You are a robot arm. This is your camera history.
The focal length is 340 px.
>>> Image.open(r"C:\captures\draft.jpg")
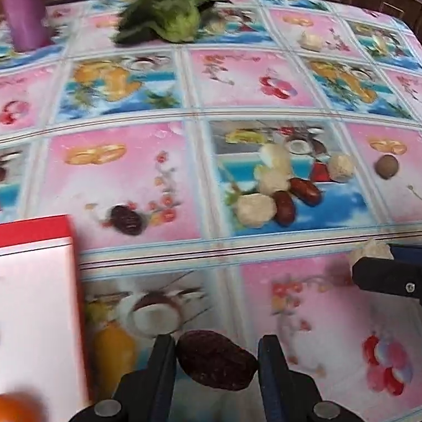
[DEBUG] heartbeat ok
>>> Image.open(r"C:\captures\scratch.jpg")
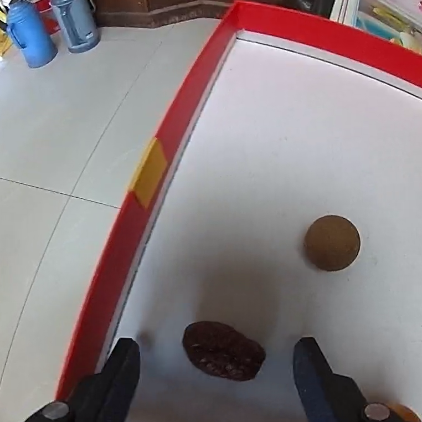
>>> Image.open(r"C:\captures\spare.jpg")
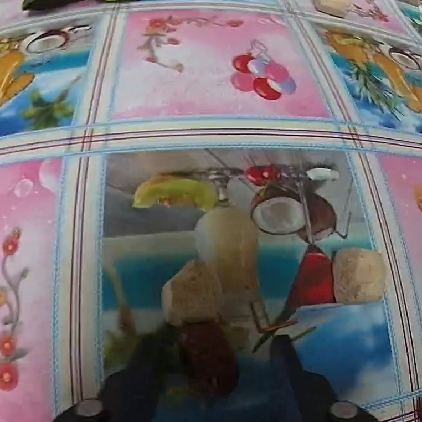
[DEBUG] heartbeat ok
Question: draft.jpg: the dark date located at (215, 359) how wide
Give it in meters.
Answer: 0.019 meters

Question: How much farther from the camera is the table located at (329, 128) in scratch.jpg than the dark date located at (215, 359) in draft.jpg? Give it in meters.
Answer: 0.042 meters

